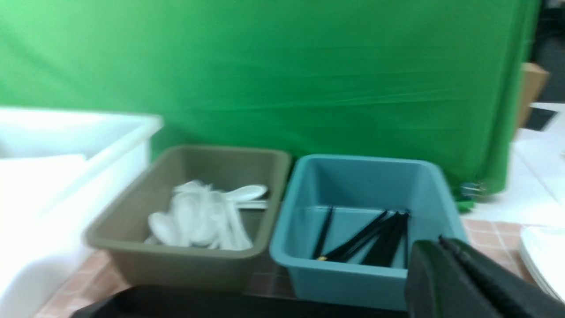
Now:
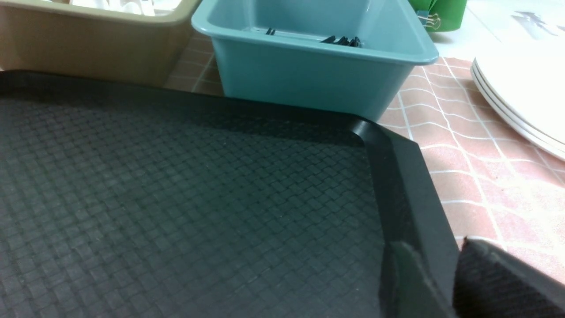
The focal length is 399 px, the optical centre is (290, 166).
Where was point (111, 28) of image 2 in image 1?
[210, 262]
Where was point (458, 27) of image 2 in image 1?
[505, 188]
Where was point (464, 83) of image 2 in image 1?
[515, 255]
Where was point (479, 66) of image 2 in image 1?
[526, 248]
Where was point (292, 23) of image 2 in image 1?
[349, 200]
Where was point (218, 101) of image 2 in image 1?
[291, 306]
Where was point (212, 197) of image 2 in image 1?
out of view
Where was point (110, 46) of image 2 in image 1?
[208, 271]
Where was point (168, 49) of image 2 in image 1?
[251, 266]
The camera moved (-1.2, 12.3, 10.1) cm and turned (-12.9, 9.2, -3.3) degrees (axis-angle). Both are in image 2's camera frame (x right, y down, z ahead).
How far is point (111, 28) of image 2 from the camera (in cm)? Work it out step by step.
Same point in image 1: (210, 262)
Lens distortion: small
Corrected for the turn = (210, 262) rotated by (12.9, -9.2, 3.3) degrees = (141, 166)
Parallax in y = 166 - 28 = 138 px
Pixels from centre = 166 - 166 = 0 px
Depth = (focal length * move down - pixels from centre * move ahead) / parallax = (399 * 12.3 - 0 * 10.1) / 138 = (4907.7 - 0) / 138 = 4907.7 / 138 = 35.6 cm
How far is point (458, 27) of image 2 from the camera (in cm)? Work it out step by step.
Same point in image 1: (505, 188)
Lens distortion: small
Corrected for the turn = (505, 188) rotated by (12.9, -9.2, 3.3) degrees = (431, 109)
Parallax in y = 109 - 27 = 82 px
Pixels from centre = 109 - 166 = -57 px
Depth = (focal length * move down - pixels from centre * move ahead) / parallax = (399 * 12.3 - (-57) * 10.1) / 82 = (4907.7 - (-575.7)) / 82 = 5483.4 / 82 = 66.9 cm
